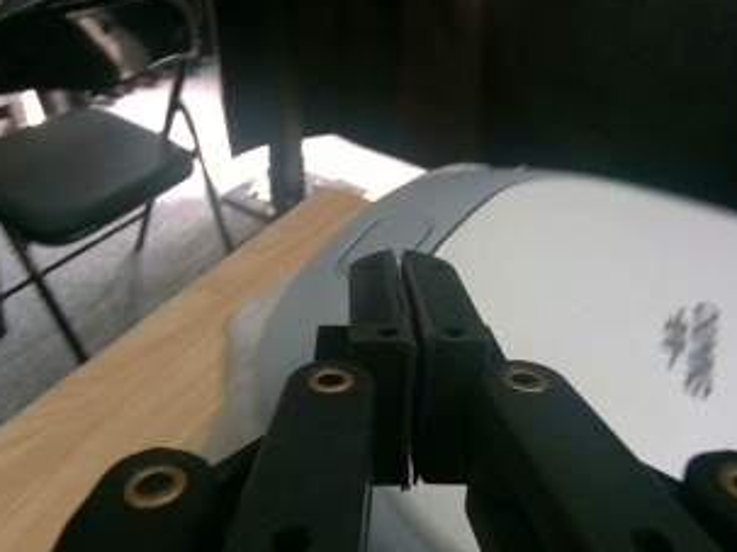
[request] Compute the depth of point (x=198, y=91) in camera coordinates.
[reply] I'd say 220.1 centimeters.
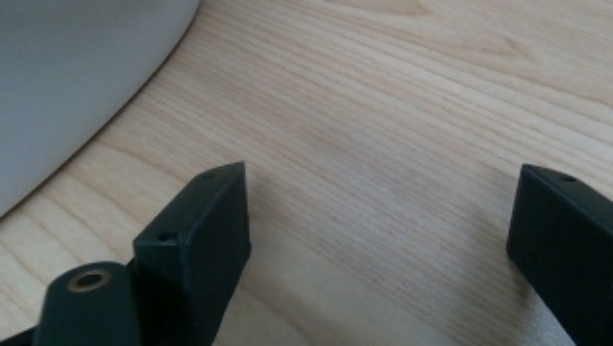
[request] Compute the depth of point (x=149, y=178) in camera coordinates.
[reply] I'd say 12.1 centimeters.
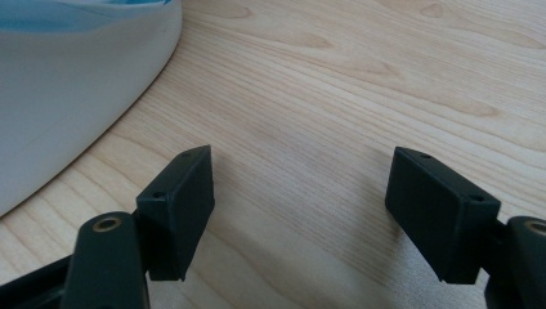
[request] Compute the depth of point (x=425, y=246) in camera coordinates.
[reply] I'd say 7.4 centimeters.
